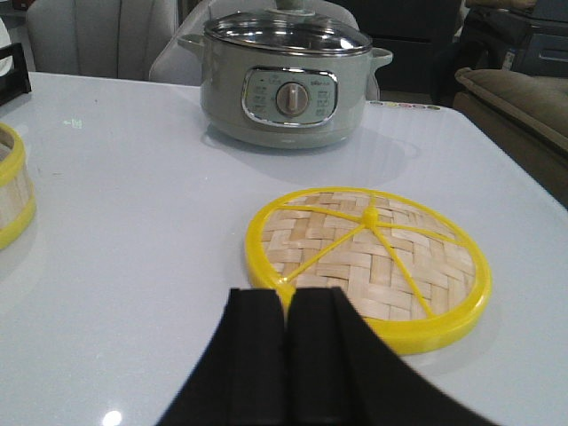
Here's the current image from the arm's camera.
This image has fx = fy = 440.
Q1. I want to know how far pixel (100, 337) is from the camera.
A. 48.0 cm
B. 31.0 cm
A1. B

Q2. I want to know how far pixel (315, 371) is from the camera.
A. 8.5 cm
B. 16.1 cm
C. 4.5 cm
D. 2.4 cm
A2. A

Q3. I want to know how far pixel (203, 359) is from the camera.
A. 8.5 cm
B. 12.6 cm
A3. A

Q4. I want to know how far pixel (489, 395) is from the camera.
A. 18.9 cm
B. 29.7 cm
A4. B

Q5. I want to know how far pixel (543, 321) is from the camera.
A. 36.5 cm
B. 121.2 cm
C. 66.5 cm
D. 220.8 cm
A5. A

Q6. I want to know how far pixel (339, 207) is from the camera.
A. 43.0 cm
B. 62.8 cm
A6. A

